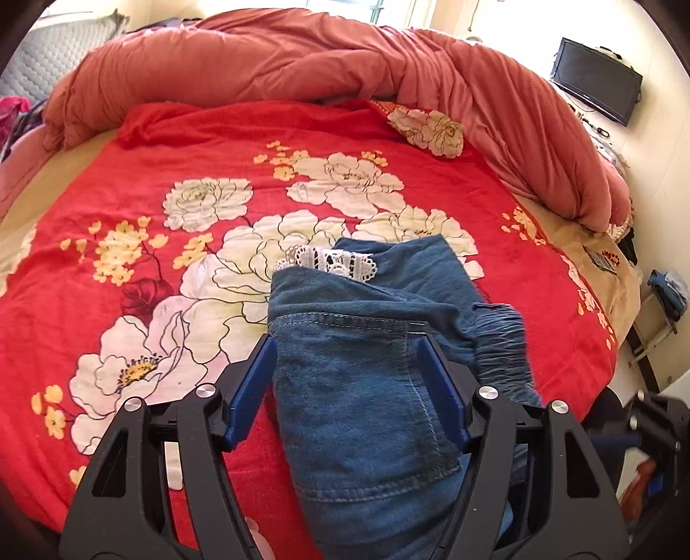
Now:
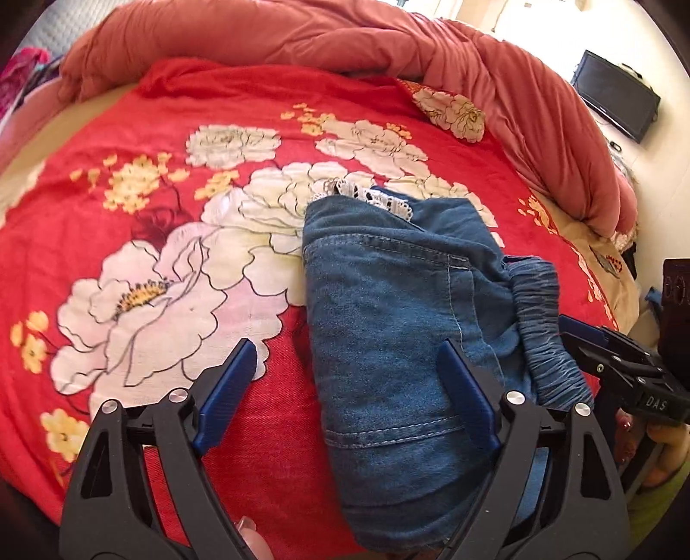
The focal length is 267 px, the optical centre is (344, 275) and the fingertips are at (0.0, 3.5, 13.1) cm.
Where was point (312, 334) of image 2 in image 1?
[277, 407]
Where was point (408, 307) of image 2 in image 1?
[361, 380]
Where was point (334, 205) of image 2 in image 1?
[294, 278]
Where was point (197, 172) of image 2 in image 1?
[175, 236]
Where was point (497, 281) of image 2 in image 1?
[461, 340]
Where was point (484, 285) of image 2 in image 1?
[444, 349]
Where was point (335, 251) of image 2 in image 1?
[292, 333]
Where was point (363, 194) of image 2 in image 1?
[324, 258]
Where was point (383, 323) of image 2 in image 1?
[335, 398]
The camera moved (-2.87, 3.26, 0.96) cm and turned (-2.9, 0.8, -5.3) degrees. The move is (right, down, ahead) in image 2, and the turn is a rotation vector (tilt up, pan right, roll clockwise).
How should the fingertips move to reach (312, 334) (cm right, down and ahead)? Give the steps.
In image 1: (277, 407)
Lens distortion: too large to triangulate
Depth ≈ 11.6 cm
Right of the camera = (x − centre x) × depth / focal length = (312 − 344) × 11.6 / 267 = -1.4 cm
Down from the camera = (y − centre y) × depth / focal length = (334 − 275) × 11.6 / 267 = 2.6 cm
From the fingertips = (right, down, depth) − fingertips = (-1.4, 2.6, 11.6) − (0.0, 3.5, 13.1) = (-1.4, -0.9, -1.5) cm
Between the fingers? maybe
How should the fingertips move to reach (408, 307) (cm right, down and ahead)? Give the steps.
In image 1: (361, 380)
Lens distortion: small
Without the rotation = (361, 380) rotated by (2.9, -0.8, 5.3) degrees = (348, 366)
Parallax in x = 348 − 408 = -60 px
Pixels from centre = 348 − 344 = 4 px
Depth = (focal length × move right − pixels from centre × move ahead) / parallax = (267 × (-2.87) − 4 × 0.96) / (-60) = (-766.29 − 3.84) / (-60) = -770.13 / (-60) = 12.8 cm
Right of the camera = (x − centre x) × depth / focal length = (408 − 344) × 12.8 / 267 = 3.1 cm
Down from the camera = (y − centre y) × depth / focal length = (307 − 275) × 12.8 / 267 = 1.5 cm
From the fingertips = (right, down, depth) − fingertips = (3.1, 1.5, 12.8) − (0.0, 3.5, 13.1) = (3.1, -2.0, -0.3) cm
Between the fingers? no
